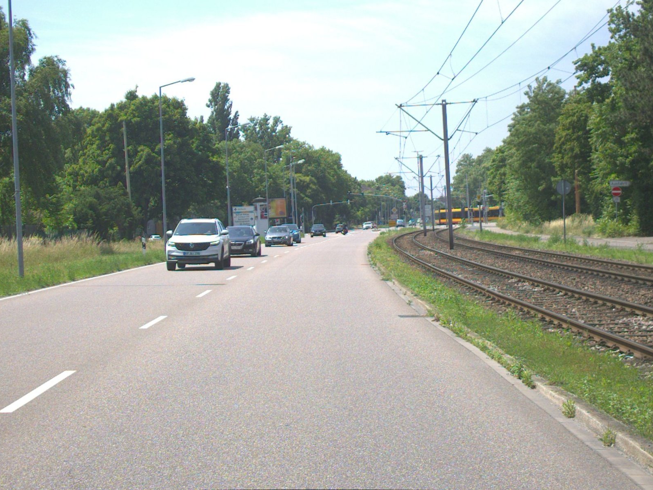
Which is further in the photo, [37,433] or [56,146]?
[56,146]

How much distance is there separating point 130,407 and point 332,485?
357cm

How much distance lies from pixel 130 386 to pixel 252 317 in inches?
357

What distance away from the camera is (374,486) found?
314 inches

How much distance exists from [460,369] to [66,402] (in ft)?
14.0

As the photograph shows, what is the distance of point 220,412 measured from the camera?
11.0 meters

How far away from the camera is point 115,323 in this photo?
2091cm

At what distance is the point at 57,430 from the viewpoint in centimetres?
1011

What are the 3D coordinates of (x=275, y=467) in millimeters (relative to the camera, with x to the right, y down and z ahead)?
(-315, 1360, 8611)

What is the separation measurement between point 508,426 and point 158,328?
1038 centimetres

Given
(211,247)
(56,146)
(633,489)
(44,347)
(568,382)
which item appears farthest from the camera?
(56,146)

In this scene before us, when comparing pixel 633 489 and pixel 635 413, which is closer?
pixel 633 489

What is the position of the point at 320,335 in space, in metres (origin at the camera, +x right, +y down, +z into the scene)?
(-0.07, 1.18, 18.25)

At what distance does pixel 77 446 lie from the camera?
934 cm

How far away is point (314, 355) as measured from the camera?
15577mm

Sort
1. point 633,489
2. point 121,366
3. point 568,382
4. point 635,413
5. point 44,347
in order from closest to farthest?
1. point 633,489
2. point 635,413
3. point 568,382
4. point 121,366
5. point 44,347

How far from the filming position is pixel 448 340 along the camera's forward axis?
1745cm

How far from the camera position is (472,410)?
1101cm

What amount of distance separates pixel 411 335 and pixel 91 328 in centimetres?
468

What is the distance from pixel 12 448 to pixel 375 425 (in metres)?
2.69

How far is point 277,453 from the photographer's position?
9.08 meters

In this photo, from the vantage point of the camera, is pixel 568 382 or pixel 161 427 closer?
pixel 161 427

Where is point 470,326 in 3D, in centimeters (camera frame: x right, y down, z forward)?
(191, 108, 1860)
